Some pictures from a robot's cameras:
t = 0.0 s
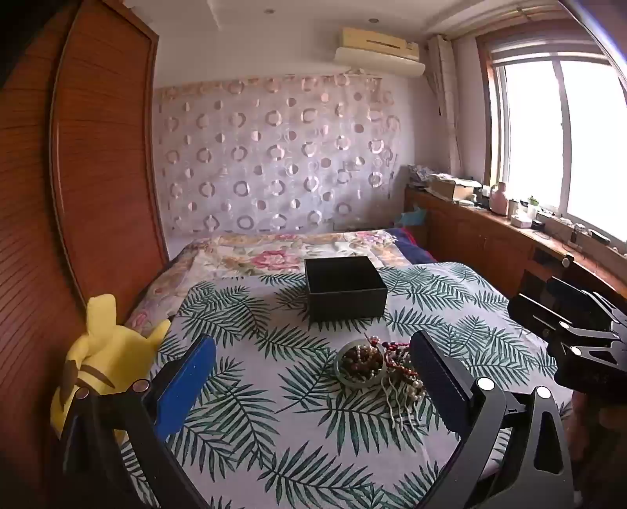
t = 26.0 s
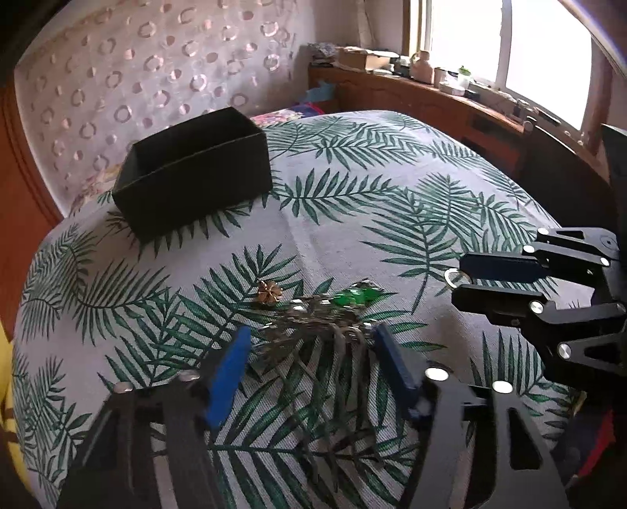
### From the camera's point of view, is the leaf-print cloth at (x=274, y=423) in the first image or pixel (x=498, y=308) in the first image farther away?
Comparing how far pixel (x=498, y=308) in the first image and the leaf-print cloth at (x=274, y=423) in the first image are from the camera, the farther is pixel (x=498, y=308) in the first image.

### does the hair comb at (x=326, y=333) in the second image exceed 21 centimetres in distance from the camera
no

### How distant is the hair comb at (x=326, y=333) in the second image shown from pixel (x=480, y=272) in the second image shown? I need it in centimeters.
Taking depth into account, pixel (x=480, y=272) in the second image shown and the hair comb at (x=326, y=333) in the second image shown are 10.4 centimetres apart.

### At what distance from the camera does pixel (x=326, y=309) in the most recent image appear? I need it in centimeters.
The camera's distance to pixel (x=326, y=309) in the most recent image comes out to 12.3 centimetres.

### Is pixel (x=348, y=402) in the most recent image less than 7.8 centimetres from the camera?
no

